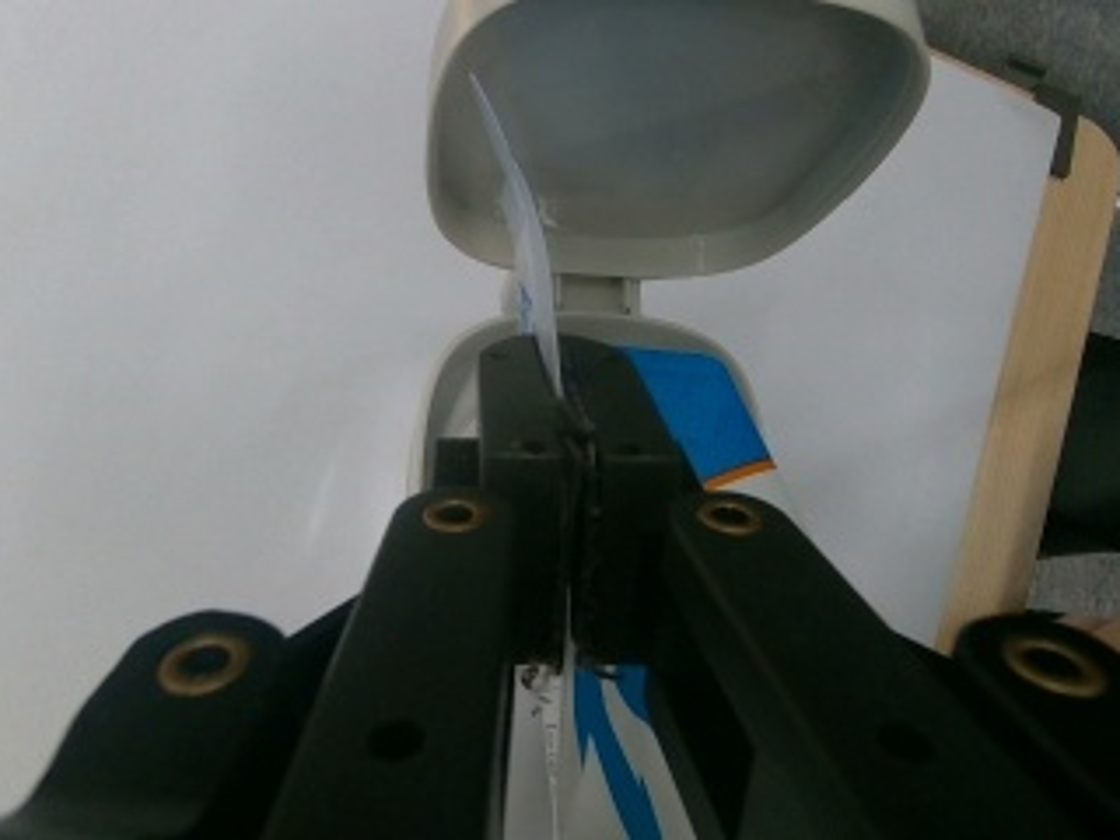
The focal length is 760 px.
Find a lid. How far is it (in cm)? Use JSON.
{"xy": [705, 113], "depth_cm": 12.2}
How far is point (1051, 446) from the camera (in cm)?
29.7
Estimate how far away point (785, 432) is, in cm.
27.5
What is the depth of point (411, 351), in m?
0.267
